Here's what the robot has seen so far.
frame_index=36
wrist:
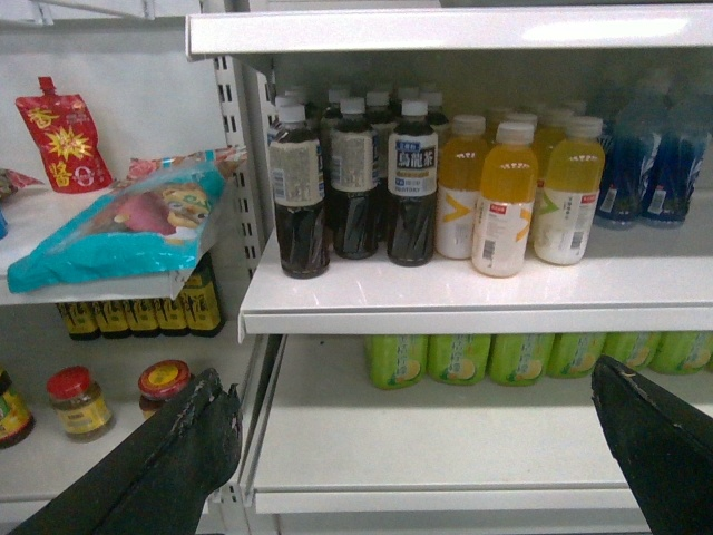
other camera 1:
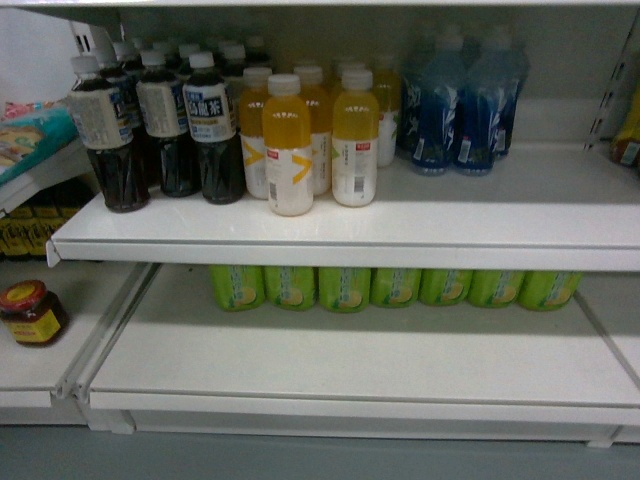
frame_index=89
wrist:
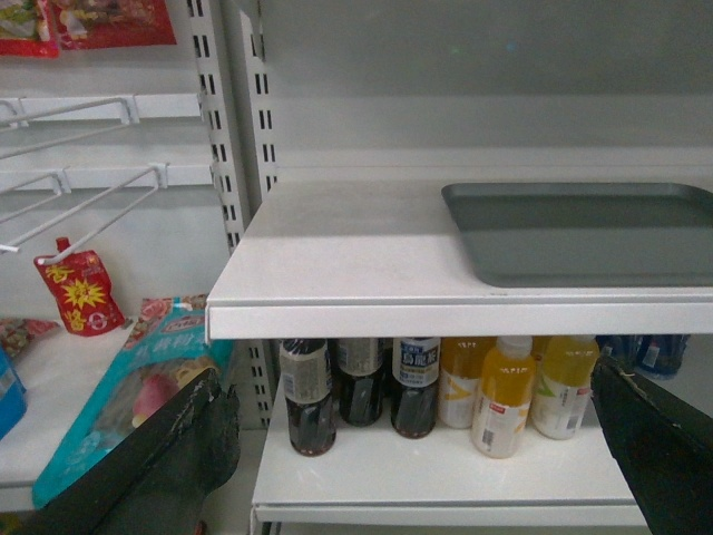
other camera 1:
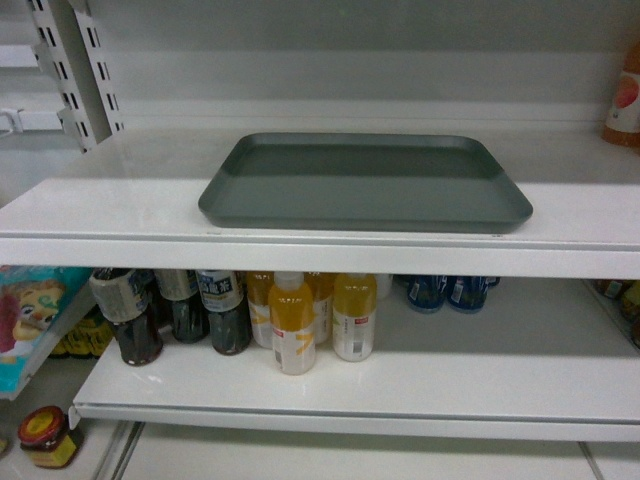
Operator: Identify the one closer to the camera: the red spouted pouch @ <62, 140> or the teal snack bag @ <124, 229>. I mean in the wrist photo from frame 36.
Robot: The teal snack bag
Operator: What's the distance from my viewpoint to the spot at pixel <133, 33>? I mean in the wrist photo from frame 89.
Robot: Approximately 56.1 cm
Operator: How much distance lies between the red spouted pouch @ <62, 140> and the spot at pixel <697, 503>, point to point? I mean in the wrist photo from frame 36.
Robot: Approximately 86.8 cm
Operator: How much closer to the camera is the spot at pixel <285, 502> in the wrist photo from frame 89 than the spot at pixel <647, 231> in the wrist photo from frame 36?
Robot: 13.7 cm
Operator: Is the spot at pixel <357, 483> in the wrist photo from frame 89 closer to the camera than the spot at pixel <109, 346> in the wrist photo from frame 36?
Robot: Yep
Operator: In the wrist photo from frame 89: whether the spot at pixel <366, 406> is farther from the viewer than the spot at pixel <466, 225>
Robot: Yep
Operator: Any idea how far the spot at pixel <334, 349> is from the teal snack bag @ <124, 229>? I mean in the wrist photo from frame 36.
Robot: Approximately 45.9 cm
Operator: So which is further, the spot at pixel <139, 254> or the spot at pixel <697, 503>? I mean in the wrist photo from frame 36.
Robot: The spot at pixel <139, 254>
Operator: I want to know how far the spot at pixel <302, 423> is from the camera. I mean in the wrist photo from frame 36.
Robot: Approximately 71.4 cm
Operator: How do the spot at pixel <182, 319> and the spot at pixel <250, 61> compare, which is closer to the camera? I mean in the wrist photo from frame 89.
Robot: The spot at pixel <250, 61>
